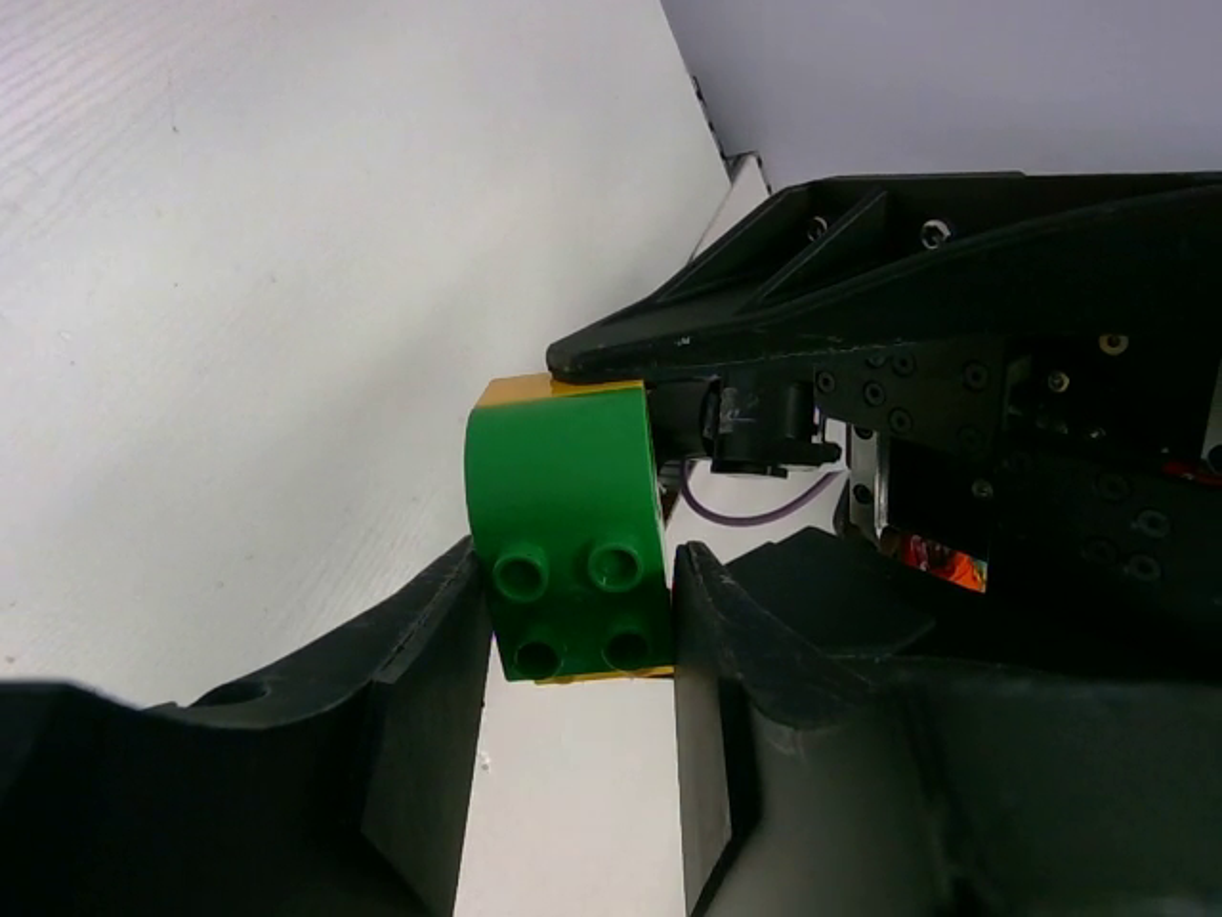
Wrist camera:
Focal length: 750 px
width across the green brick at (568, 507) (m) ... 0.033
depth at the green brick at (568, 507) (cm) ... 13.0
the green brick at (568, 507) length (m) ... 0.056
